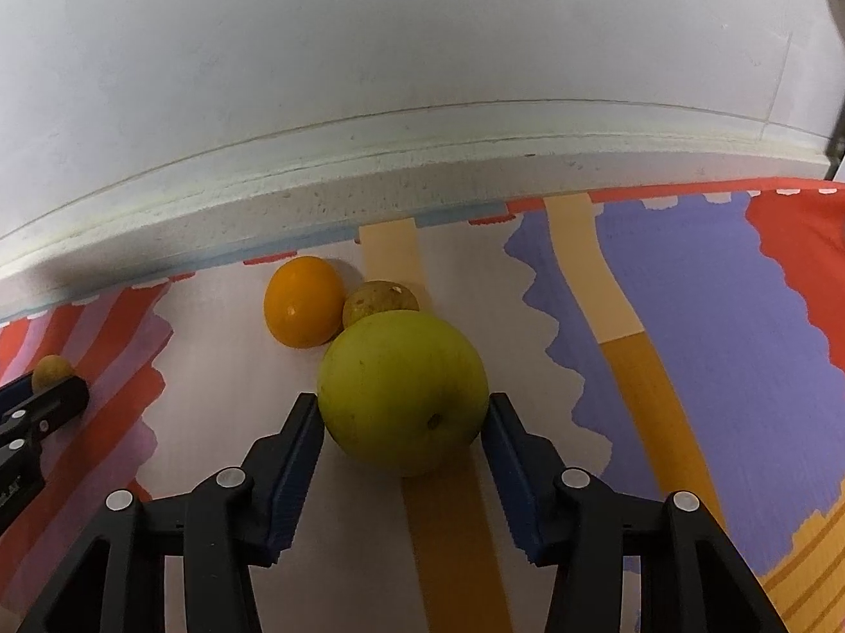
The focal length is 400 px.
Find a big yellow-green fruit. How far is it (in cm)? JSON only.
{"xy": [402, 383], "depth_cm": 9.4}
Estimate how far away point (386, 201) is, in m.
0.171
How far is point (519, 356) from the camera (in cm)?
14.7
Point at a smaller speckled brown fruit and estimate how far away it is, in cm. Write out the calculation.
Location: (377, 296)
Edges: (344, 308), (411, 291)
Apparent size = √((411 - 344)² + (308 - 291)²) = 69 px
Actual size ≈ 2.5 cm
Depth = focal length · actual size / apparent size = 400 · 2.5 / 69 = 14.5 cm
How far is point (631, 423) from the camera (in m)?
0.123
